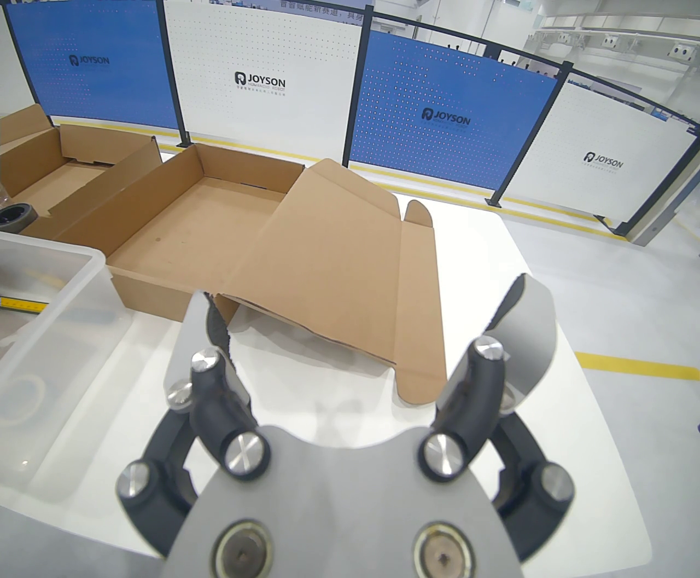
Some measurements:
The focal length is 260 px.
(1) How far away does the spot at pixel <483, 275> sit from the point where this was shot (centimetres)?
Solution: Approximately 44.8 cm
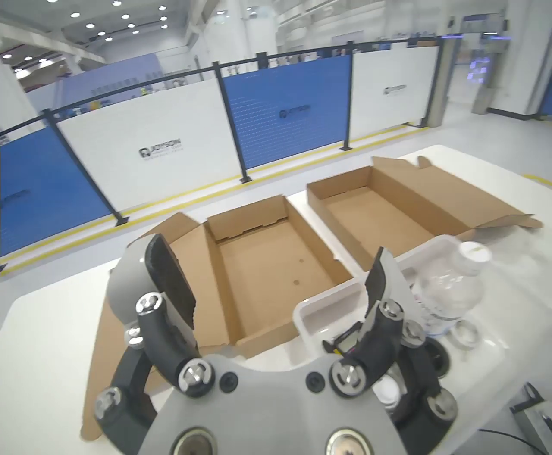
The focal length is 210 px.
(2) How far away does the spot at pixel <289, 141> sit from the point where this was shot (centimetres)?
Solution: Approximately 252.7 cm
